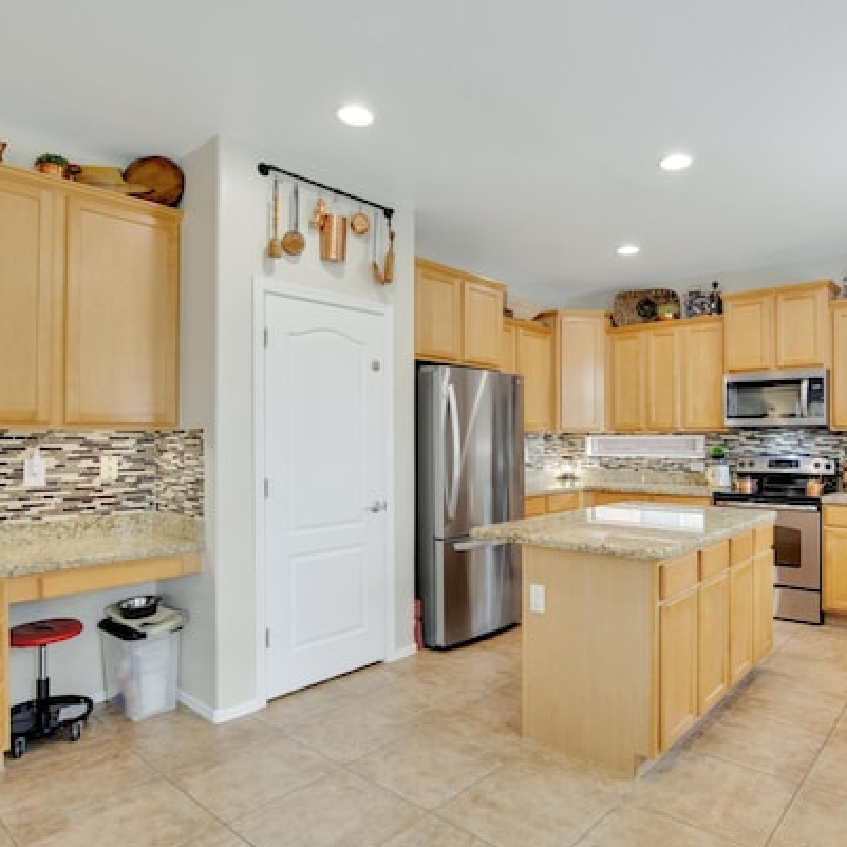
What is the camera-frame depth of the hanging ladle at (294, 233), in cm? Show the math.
Edges: (299, 185), (285, 254)
Physical size across the view ≈ 33.9 cm
Apparent size = √((299 − 285)² + (254 − 185)²) = 70 px
Focal length ≈ 660 px
Depth = focal length × physical size ÷ apparent size = 660 × 33.9 ÷ 70 = 319.6 cm
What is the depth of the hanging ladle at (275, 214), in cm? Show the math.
Edges: (275, 179), (275, 258)
Physical size across the view ≈ 37.8 cm
Apparent size = 258 − 179 = 79 px
Depth = focal length × physical size ÷ apparent size = 660 × 37.8 ÷ 79 = 315.8 cm
